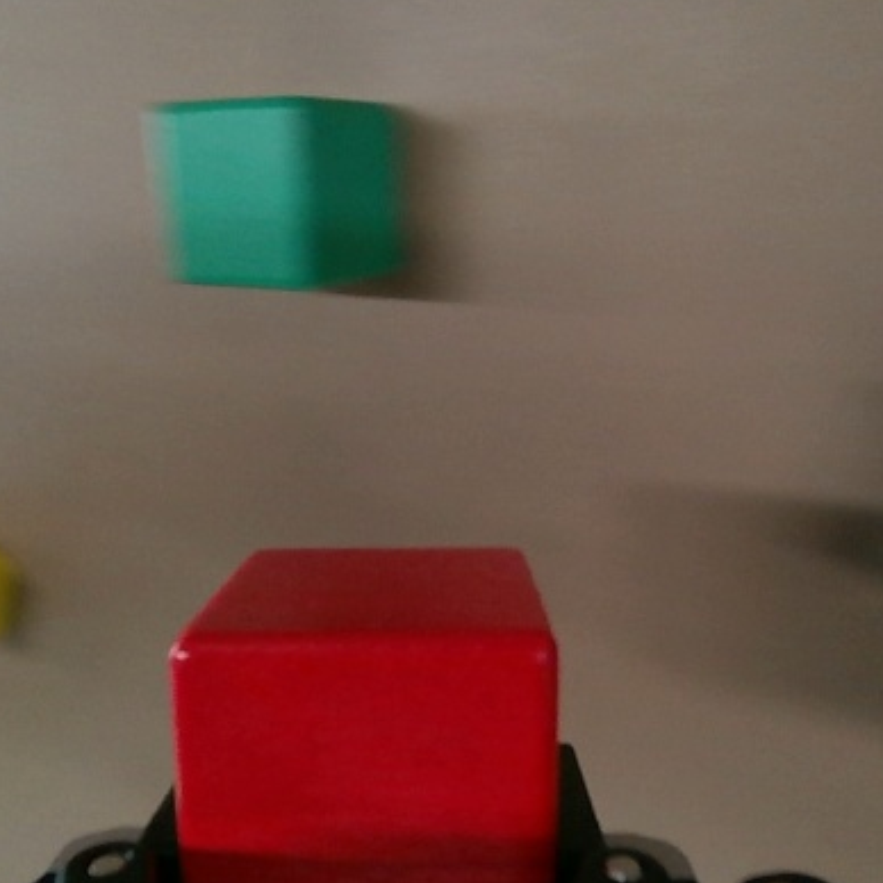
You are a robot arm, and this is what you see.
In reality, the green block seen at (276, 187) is 4.6 cm wide.
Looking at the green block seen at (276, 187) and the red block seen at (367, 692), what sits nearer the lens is the red block.
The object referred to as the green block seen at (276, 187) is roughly 6.6 cm long.
